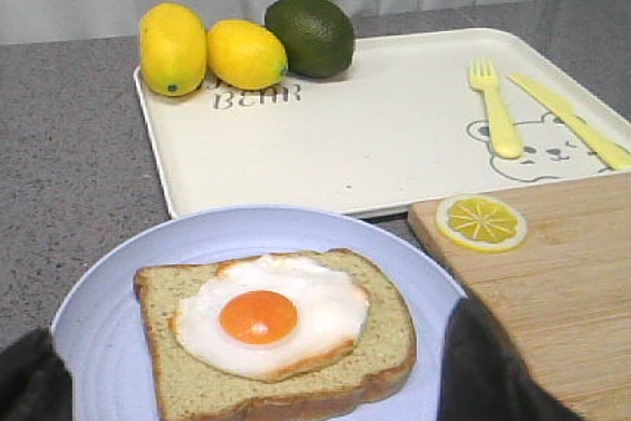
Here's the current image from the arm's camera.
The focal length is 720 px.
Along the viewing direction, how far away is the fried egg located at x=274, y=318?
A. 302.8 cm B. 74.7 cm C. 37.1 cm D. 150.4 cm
C.
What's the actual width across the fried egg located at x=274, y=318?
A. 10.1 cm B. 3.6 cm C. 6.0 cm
A.
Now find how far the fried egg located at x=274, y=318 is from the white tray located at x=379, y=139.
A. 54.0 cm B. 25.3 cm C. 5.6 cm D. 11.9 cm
B.
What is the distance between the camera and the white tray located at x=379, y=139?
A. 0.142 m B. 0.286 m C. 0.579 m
C.
